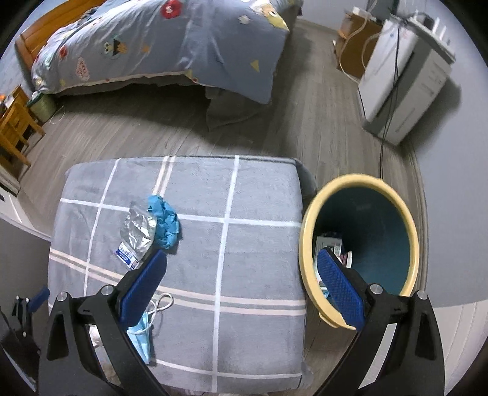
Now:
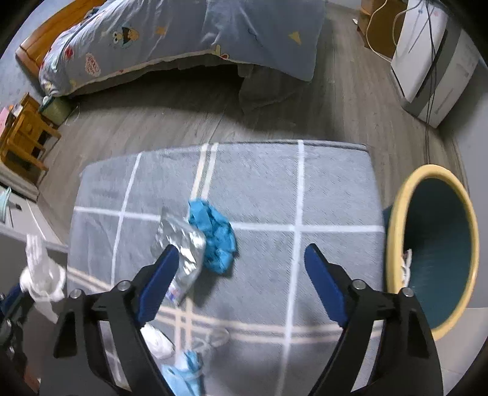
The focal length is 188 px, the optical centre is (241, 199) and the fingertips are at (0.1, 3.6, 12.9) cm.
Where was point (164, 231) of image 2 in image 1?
[131, 218]
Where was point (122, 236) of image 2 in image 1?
[99, 223]
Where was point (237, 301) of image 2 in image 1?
[179, 273]
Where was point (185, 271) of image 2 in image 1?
[142, 243]
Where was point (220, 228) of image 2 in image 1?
[169, 216]
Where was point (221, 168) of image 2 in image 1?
[176, 175]
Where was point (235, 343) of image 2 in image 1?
[176, 307]
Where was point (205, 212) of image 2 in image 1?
[159, 204]
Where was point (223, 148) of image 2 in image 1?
[178, 160]
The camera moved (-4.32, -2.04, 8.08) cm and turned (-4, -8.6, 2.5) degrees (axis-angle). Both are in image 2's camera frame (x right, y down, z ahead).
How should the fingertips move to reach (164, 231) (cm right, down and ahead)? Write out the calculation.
In image 1: (131, 218)
Lens distortion: significant, but it mostly cancels in the depth
Corrected for the turn = (131, 218) rotated by (4, 8.6, -2.5) degrees = (167, 208)
Disparity in y = 208 - 231 = -23 px
Pixels from centre = 208 - 199 = 9 px
Depth = (focal length * move down - pixels from centre * move ahead) / disparity = (188 * (-2.04) - 9 * 8.08) / (-23) = (-383.52 - 72.72) / (-23) = -456.24 / (-23) = 19.8 cm
Right of the camera ≈ -8.7 cm
Down from the camera ≈ 3.7 cm
Offset = (right, down, depth) - fingertips = (-8.7, 3.7, 19.8) - (0.1, 3.6, 12.9) = (-8.8, 0.1, 6.9) cm
Between the fingers? no
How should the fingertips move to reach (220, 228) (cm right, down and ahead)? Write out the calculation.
In image 1: (169, 216)
Lens distortion: small
Corrected for the turn = (169, 216) rotated by (4, 8.6, -2.5) degrees = (201, 205)
Disparity in y = 205 - 228 = -23 px
Pixels from centre = 205 - 199 = 6 px
Depth = (focal length * move down - pixels from centre * move ahead) / disparity = (188 * (-2.04) - 6 * 8.08) / (-23) = (-383.52 - 48.48) / (-23) = -432 / (-23) = 18.8 cm
Right of the camera = (x - centre x) * depth / focal length = (220 - 241) * 18.8 / 188 = -2.1 cm
Down from the camera = (y - centre y) * depth / focal length = (228 - 199) * 18.8 / 188 = 2.9 cm
Offset = (right, down, depth) - fingertips = (-2.1, 2.9, 18.8) - (0.1, 3.6, 12.9) = (-2.2, -0.7, 5.9) cm
Between the fingers? no
